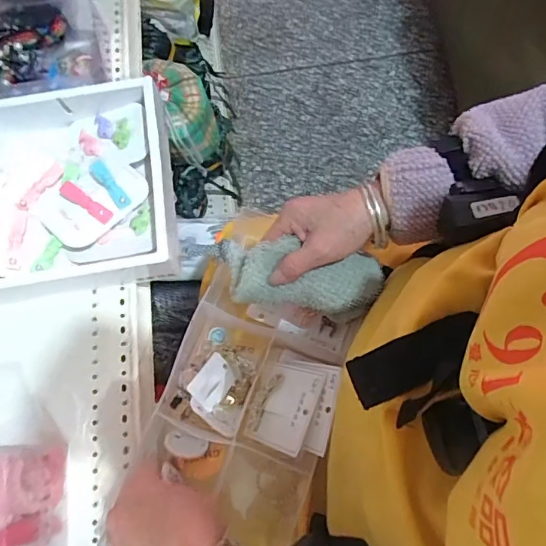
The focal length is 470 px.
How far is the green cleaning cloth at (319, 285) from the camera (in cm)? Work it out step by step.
Edge pixels: (220, 254), (384, 280)
True span: about 15.3 cm
Span in pixels = sqrt((384 - 220)^2 + (280 - 254)^2) = 166 px
Depth = focal length * true span / span in pixels = 470 * 15.3 / 166 = 43.3 cm
